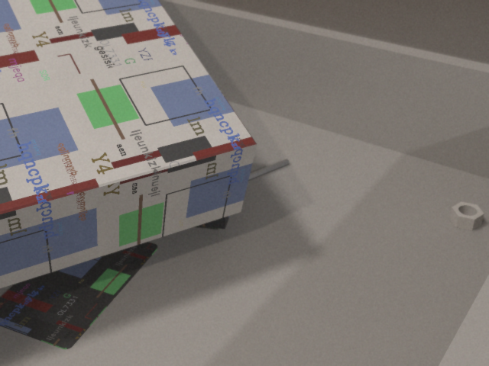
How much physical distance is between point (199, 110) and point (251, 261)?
0.092m

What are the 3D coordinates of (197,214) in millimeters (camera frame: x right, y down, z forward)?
(-24, 16, 338)

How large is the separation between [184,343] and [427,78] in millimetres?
235

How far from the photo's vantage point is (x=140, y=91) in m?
0.327

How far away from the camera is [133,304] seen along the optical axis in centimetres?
33.4

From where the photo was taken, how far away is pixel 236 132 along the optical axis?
31.9 cm

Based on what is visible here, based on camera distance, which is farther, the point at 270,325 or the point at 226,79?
the point at 226,79

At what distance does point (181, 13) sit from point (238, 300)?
0.886ft

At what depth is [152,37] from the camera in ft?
1.170

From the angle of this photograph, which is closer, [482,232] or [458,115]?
[482,232]

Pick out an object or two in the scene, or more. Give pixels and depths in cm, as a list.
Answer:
- nut (466, 216): 38.3 cm

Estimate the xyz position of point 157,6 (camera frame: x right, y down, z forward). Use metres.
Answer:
(-0.050, -0.102, 0.376)

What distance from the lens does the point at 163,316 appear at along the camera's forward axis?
0.327m

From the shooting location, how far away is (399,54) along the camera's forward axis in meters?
0.428

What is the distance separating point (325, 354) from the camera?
0.306 metres

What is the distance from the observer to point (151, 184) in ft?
0.988

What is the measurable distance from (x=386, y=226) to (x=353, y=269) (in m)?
0.047

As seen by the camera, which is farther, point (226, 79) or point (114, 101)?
point (226, 79)
